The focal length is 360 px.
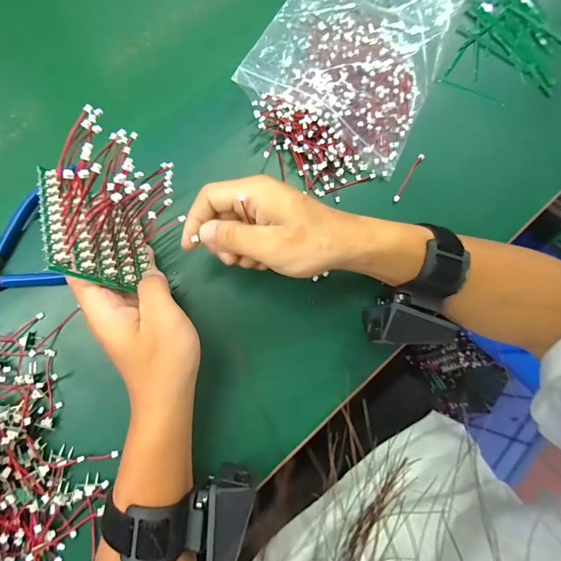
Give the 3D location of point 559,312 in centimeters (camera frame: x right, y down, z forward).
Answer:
(22.3, 2.6, 31.1)

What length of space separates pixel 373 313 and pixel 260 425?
0.14 meters

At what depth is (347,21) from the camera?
0.36 metres

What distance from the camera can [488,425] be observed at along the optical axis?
2.795ft

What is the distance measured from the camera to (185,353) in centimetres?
23.2

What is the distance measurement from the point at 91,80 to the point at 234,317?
885 mm

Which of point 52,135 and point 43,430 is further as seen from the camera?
point 52,135

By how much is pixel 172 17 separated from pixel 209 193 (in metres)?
0.92

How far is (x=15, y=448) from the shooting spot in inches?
9.97

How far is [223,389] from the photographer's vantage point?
1.007 ft

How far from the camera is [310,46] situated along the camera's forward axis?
0.36m

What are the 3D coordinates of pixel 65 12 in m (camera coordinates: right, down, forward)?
(-0.491, -0.610, 0.770)

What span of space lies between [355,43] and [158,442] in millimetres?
389

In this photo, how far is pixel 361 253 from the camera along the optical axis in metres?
0.25

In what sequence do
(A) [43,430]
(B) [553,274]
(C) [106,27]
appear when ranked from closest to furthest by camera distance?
(A) [43,430], (B) [553,274], (C) [106,27]

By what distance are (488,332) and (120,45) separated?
40.06 inches

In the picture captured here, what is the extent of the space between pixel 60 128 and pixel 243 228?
3.009ft

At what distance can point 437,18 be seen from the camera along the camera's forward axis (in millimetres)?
376

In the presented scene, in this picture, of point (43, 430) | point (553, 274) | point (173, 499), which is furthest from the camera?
point (553, 274)

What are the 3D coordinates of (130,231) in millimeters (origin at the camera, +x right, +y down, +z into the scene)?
(-117, -38, 271)

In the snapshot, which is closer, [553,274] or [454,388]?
[553,274]

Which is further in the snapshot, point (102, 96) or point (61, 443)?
point (102, 96)

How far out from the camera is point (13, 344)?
0.920 ft
